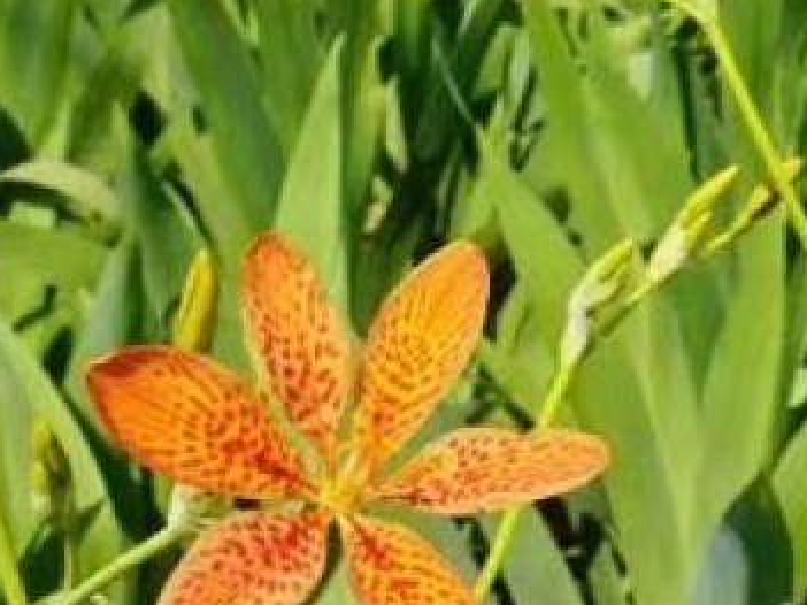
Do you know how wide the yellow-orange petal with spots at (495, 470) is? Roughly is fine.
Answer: 9 mm
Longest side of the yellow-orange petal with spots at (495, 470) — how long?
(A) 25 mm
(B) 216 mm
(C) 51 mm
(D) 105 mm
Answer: (A)
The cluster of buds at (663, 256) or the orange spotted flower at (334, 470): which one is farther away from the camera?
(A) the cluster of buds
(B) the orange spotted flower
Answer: (A)
